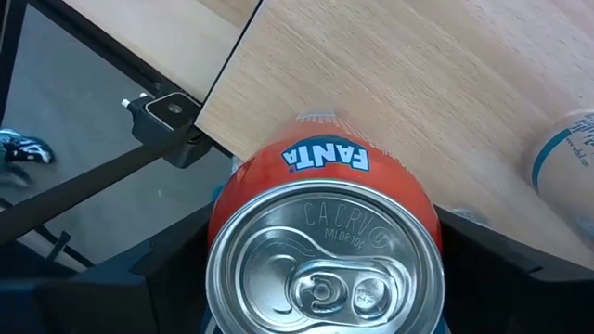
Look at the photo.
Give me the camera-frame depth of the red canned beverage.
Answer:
From where the picture was taken, the red canned beverage is about 7.1 centimetres away.
